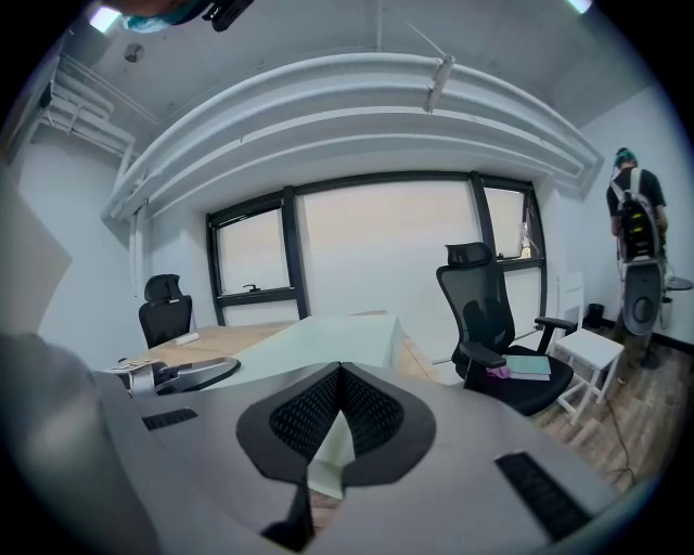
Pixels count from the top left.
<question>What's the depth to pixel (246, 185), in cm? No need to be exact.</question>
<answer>101 cm</answer>
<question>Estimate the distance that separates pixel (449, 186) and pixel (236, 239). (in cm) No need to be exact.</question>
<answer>187 cm</answer>
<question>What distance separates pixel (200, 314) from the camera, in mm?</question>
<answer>1086 mm</answer>
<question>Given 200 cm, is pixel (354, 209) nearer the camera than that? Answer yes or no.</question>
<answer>yes</answer>
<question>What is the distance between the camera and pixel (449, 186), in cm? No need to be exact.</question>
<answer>113 cm</answer>
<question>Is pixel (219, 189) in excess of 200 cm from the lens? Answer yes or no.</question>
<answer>no</answer>
